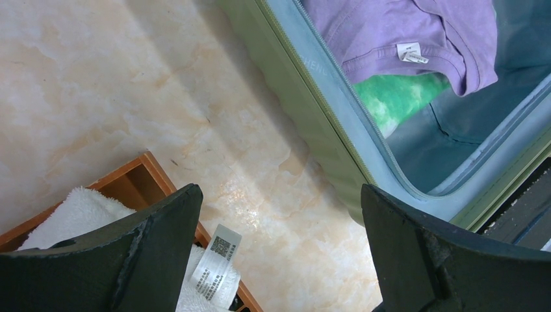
Tool tip moves 10 cm along its heading. Still short of the purple cloth @ (362, 26) afterwards? (Y/N)
Y
quick check: the purple cloth @ (362, 26) left or right of the tool tip
Pretty sure it's right.
